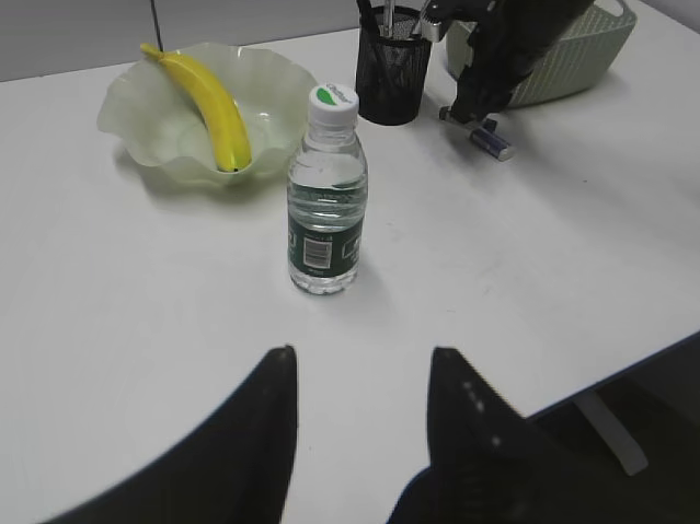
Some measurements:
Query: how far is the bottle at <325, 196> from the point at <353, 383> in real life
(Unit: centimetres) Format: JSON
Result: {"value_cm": 13.5}
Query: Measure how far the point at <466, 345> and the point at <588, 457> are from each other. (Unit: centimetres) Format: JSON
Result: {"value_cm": 84.9}
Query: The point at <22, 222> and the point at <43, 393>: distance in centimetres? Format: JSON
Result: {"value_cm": 17.3}
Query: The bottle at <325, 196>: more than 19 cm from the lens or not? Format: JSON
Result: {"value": true}
